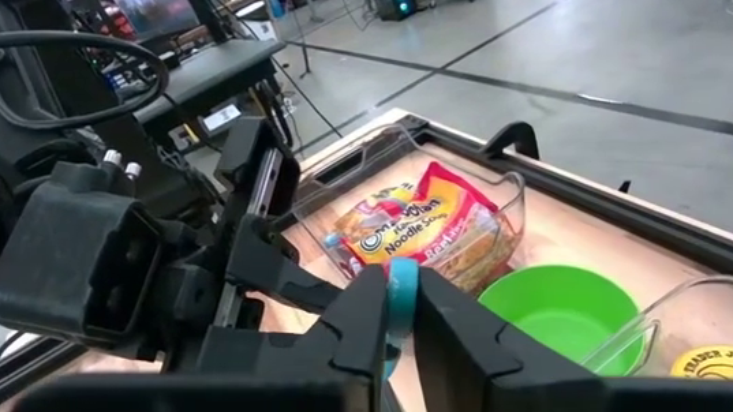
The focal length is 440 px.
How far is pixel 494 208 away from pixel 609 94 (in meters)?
2.301

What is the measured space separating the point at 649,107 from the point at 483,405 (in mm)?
2478

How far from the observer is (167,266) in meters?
0.186

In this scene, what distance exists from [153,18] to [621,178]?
5.761 ft

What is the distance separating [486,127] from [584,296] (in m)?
2.227

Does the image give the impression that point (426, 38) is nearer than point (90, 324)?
No

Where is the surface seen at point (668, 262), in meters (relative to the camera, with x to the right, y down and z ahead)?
(0.261, 0.049, 0.385)

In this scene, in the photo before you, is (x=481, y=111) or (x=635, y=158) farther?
(x=481, y=111)

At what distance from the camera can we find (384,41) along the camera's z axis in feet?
14.581

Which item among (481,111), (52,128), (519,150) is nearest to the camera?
(52,128)

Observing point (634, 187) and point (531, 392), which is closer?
point (531, 392)

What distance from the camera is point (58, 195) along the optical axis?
15.1 cm

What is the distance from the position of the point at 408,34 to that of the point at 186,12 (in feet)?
11.554

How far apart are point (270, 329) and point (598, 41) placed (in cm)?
306.1

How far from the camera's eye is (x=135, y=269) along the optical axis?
0.167 meters

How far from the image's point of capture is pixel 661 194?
164.4 centimetres

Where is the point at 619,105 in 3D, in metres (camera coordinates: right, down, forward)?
(1.242, -0.493, 2.194)

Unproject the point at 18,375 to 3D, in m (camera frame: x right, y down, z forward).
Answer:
(-0.454, 0.222, 0.565)

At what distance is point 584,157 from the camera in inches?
77.67

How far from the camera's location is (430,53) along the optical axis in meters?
3.702

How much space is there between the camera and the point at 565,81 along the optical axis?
2.571 m

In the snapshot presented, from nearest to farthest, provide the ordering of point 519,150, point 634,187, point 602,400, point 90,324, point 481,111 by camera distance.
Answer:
point 602,400
point 90,324
point 519,150
point 634,187
point 481,111

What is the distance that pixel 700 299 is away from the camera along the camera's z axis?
275 mm
